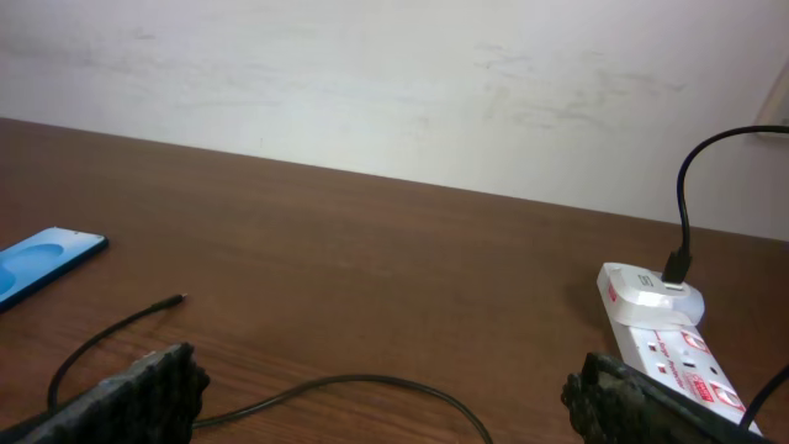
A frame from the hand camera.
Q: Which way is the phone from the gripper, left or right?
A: left
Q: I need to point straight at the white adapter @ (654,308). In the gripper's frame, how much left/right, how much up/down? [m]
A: right 0.217, down 0.132
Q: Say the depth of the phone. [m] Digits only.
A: 0.379
